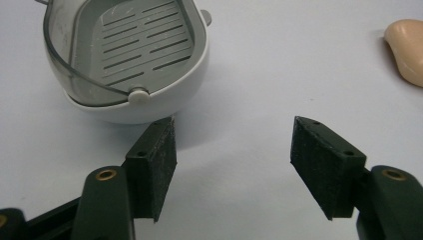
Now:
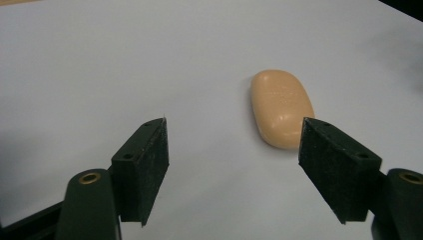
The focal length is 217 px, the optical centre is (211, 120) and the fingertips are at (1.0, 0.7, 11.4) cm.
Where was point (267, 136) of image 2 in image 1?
[414, 70]
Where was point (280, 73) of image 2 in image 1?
[418, 24]
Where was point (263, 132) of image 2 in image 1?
[410, 67]
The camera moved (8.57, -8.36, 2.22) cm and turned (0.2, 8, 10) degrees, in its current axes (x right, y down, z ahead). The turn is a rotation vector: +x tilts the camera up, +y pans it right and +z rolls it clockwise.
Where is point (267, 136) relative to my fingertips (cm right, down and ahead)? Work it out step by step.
In image 1: (414, 70)
Lens distortion: small
Without the rotation = (414, 70) rotated by (-0.2, -8, -10) degrees = (353, 48)
Shift in y = 48 - 136 = -88 px
Pixels from centre = 48 - 120 = -72 px
Depth = (focal length × move down - pixels from centre × move ahead) / shift = (217 × (-8.36) - (-72) × 2.22) / (-88) = (-1814.12 - (-159.84)) / (-88) = -1654.28 / (-88) = 18.8 cm
Right of the camera = (x - centre x) × depth / focal length = (267 - 211) × 18.8 / 217 = 4.9 cm
Down from the camera = (y - centre y) × depth / focal length = (136 - 120) × 18.8 / 217 = 1.4 cm
Offset = (right, down, depth) - fingertips = (4.9, 1.4, 18.8) - (1.0, 0.7, 11.4) = (3.9, 0.7, 7.4) cm
Is that point where the fingertips would close? no
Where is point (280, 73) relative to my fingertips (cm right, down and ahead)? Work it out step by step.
In image 1: (418, 24)
Lens distortion: small
Without the rotation = (418, 24) rotated by (-0.2, -8, -10) degrees = (350, 7)
Shift in x = 350 - 280 = 70 px
Pixels from centre = 350 - 211 = 139 px
Depth = (focal length × move right - pixels from centre × move ahead) / shift = (217 × 8.57 - 139 × 2.22) / 70 = (1859.69 - 308.58) / 70 = 1551.11 / 70 = 22.2 cm
Right of the camera = (x - centre x) × depth / focal length = (280 - 211) × 22.2 / 217 = 7.1 cm
Down from the camera = (y - centre y) × depth / focal length = (73 - 120) × 22.2 / 217 = -4.8 cm
Offset = (right, down, depth) - fingertips = (7.1, -4.8, 22.2) - (1.0, 0.7, 11.4) = (6.1, -5.5, 10.8) cm
Is that point where the fingertips would close? no
